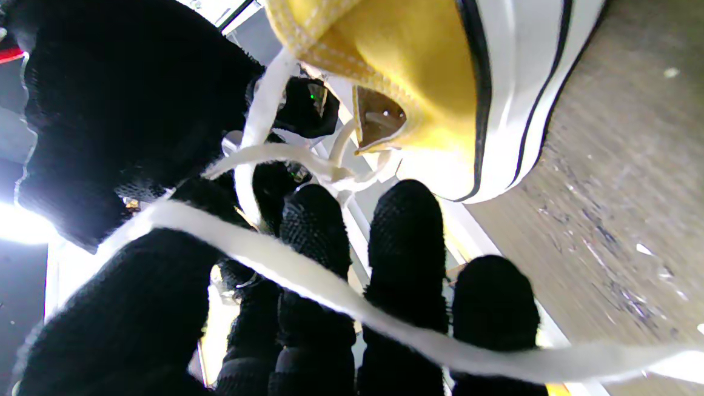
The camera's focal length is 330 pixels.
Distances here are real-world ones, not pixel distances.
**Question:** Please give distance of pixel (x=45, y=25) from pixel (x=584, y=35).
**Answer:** 6.6 inches

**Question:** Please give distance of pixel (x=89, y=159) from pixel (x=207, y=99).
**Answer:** 2.0 inches

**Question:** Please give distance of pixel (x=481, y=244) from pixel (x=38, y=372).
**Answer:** 19.5 inches

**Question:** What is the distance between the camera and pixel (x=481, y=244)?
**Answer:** 19.0 inches

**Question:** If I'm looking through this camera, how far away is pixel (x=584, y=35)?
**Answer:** 3.6 inches

